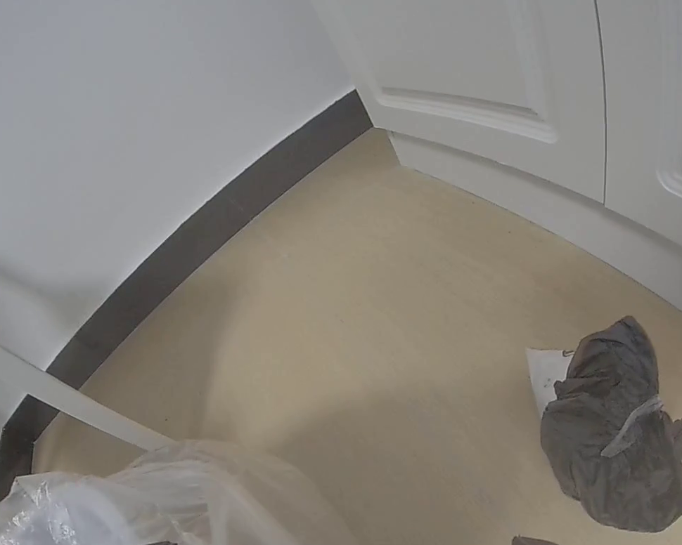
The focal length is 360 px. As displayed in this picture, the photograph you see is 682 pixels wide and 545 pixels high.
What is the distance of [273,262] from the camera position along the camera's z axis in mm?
635

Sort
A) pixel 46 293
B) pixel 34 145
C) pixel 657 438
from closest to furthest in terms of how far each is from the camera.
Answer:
pixel 657 438
pixel 34 145
pixel 46 293

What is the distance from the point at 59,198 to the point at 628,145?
0.805 m

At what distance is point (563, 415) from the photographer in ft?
0.575

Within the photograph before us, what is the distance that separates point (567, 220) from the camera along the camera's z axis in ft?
1.232

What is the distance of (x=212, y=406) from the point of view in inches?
18.53

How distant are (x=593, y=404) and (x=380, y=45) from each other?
1.483 feet

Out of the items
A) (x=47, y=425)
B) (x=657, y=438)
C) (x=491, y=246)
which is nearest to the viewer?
(x=657, y=438)

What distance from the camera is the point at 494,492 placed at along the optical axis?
253mm

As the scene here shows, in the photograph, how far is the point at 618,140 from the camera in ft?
0.800

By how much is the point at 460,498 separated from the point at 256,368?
0.318 meters

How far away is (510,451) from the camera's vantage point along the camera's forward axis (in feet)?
0.892

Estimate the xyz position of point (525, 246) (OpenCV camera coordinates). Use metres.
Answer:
(0.220, -0.038, 0.419)

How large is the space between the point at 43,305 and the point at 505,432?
839 millimetres

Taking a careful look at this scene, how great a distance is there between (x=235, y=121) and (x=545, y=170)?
56.3cm

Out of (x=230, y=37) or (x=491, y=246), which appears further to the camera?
(x=230, y=37)

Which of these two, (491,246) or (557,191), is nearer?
(557,191)

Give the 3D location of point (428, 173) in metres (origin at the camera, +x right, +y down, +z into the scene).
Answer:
(0.141, -0.166, 0.600)

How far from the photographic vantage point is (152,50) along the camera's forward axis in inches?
22.32

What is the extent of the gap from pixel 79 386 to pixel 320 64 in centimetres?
87.5

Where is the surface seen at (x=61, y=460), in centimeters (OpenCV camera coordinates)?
(-60.1, 36.0, 58.0)

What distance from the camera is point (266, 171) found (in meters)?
0.761

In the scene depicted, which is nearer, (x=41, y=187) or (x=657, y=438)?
(x=657, y=438)
